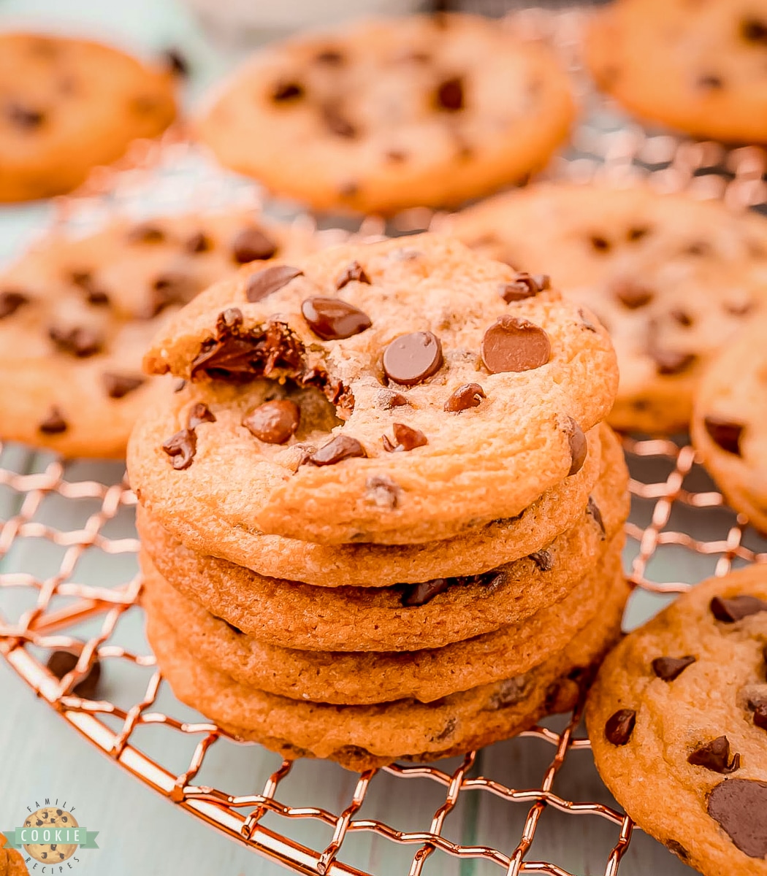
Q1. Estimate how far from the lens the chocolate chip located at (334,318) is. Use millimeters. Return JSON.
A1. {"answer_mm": 241}

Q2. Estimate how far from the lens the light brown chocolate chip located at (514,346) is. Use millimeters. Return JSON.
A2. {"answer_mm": 235}

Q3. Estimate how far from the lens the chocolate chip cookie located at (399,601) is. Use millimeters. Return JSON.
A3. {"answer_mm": 229}

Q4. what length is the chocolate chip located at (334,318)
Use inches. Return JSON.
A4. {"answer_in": 0.5}

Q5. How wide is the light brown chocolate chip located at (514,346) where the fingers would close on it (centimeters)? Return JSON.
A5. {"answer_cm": 1.1}

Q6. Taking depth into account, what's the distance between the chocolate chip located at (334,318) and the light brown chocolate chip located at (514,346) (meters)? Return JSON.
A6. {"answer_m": 0.030}

